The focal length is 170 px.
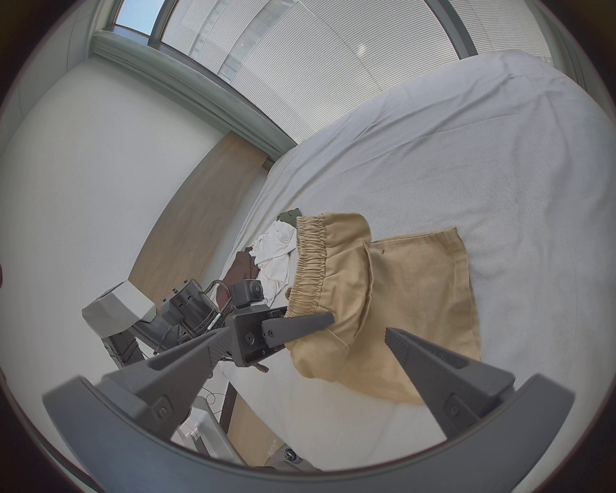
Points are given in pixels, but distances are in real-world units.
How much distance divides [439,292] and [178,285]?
3.569ft

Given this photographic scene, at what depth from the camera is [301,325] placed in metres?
0.140

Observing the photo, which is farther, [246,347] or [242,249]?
[242,249]

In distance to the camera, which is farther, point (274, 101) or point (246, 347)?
point (274, 101)

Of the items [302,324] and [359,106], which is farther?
[359,106]

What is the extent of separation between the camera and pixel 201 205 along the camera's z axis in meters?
0.930

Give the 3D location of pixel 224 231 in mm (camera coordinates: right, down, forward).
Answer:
(-547, -102, 1020)

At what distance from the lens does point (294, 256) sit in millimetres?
494

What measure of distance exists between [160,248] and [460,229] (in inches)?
47.00

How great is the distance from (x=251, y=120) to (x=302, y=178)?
2.544ft

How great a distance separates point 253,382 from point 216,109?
5.203ft

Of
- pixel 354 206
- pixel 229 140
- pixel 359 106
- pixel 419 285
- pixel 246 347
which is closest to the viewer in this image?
pixel 246 347

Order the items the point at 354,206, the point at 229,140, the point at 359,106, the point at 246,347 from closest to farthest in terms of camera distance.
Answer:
the point at 246,347 → the point at 354,206 → the point at 359,106 → the point at 229,140

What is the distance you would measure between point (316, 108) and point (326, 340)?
4.514 feet

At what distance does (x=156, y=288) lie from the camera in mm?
690

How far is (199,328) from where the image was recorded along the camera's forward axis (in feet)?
0.571

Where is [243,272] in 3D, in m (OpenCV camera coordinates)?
(-0.240, 0.094, 0.600)

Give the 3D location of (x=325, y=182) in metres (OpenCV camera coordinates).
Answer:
(0.065, -0.232, 0.569)

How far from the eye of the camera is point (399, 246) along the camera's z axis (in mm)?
277

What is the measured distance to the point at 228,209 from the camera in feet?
3.423

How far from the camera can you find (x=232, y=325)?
140mm

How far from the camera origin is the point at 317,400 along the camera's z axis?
0.238 meters

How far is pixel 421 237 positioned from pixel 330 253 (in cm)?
19.2
